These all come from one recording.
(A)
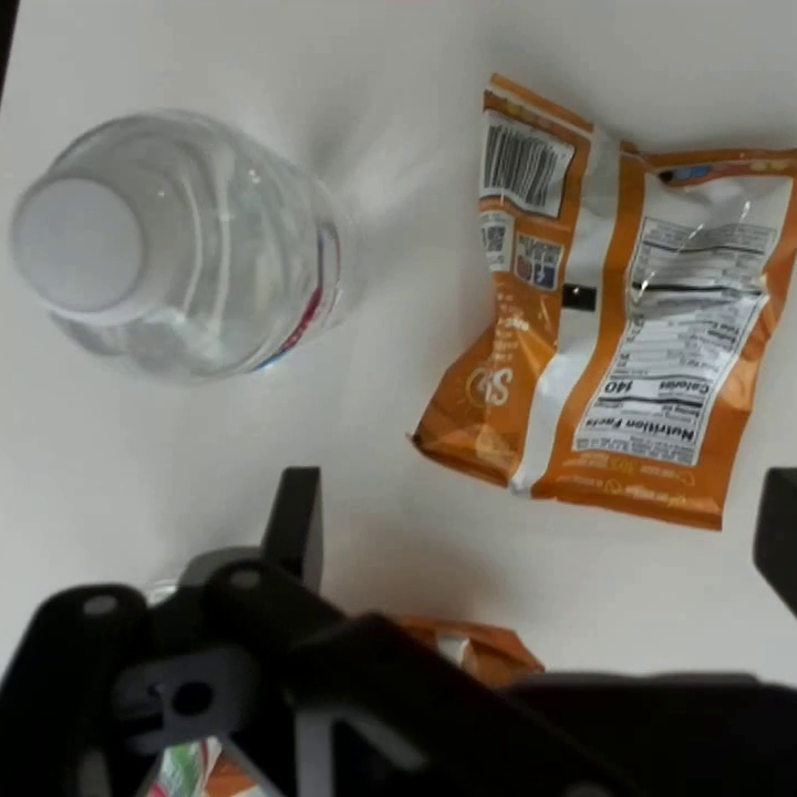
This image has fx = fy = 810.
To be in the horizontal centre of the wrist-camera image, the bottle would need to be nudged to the right.
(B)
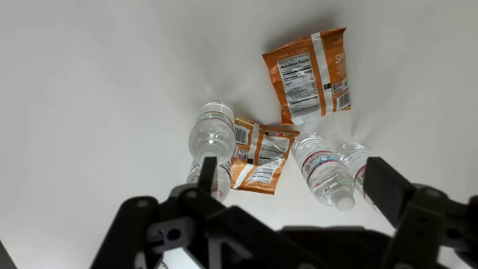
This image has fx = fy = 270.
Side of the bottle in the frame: right.
